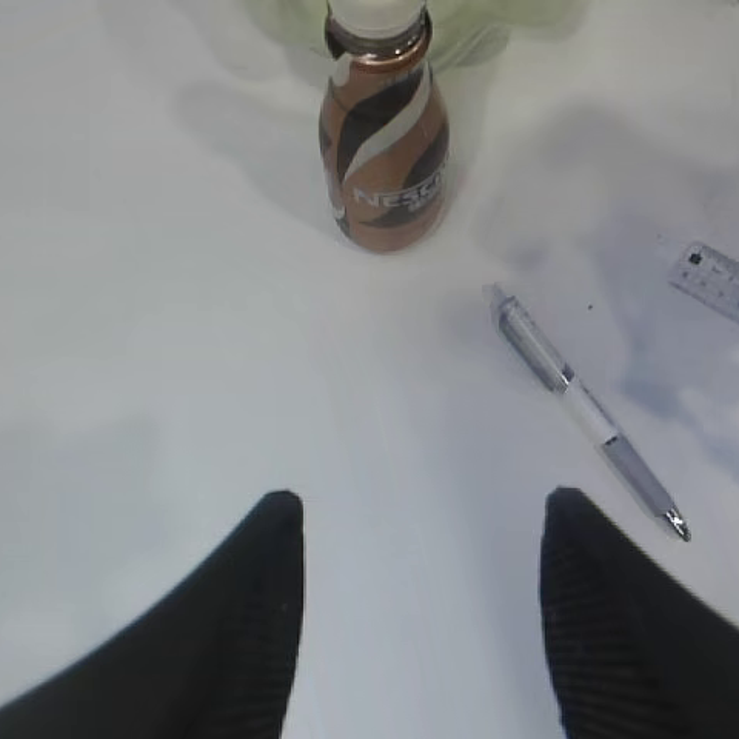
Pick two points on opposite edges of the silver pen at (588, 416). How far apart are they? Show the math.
Physical size ≈ 15.1 cm
Edge pixels: (486, 288), (688, 541)
Size in pixels = sqrt((688 - 486)^2 + (541 - 288)^2) = 324 px
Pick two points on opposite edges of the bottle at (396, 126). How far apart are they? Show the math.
Physical size ≈ 5.3 cm
Edge pixels: (321, 126), (448, 126)
Size in pixels = 448 - 321 = 127 px
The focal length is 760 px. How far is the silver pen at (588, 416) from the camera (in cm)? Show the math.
Distance = focal length * physical size / size in pixels = 760 * 15.1 / 324 = 35.4 cm
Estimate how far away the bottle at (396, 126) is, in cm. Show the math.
Distance = focal length * physical size / size in pixels = 760 * 5.3 / 127 = 31.7 cm
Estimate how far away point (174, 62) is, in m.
0.425
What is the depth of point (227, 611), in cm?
8.3
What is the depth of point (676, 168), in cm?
40.6
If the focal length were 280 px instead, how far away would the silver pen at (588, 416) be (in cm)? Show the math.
Distance = focal length * physical size / size in pixels = 280 * 15.1 / 324 = 13.0 cm
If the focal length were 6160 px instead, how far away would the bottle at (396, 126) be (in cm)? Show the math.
Distance = focal length * physical size / size in pixels = 6160 * 5.3 / 127 = 257.1 cm
